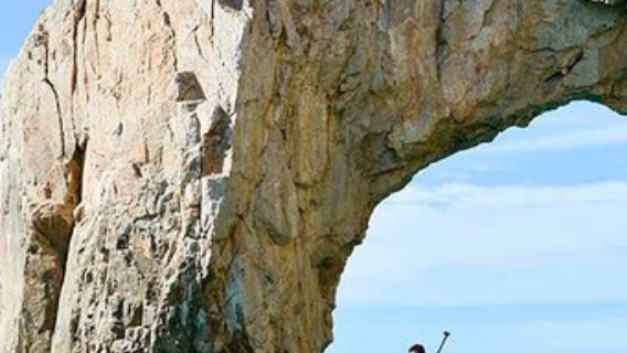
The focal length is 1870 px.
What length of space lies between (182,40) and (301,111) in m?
2.74

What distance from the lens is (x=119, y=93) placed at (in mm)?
38287

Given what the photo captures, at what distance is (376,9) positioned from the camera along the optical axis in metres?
37.7

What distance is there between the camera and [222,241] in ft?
116

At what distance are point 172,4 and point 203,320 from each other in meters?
6.41

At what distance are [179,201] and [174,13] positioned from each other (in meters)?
3.96

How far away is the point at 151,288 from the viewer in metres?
35.8

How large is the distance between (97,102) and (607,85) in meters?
10.5

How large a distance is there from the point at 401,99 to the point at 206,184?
4.67 m

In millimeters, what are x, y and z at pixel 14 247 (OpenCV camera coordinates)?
(-6563, 1565, 41299)

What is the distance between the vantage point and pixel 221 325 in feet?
117

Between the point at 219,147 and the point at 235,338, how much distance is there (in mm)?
3647

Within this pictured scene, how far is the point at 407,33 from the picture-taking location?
37511 millimetres

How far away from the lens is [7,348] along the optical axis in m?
41.0

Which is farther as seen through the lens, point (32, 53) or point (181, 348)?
point (32, 53)

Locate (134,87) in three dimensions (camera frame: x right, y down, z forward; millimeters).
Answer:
(-3616, -1792, 37842)

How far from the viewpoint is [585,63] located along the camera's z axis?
36934 mm

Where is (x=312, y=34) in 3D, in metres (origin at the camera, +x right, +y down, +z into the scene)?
(-0.01, -2.83, 37.33)

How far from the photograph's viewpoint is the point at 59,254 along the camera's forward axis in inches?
1592
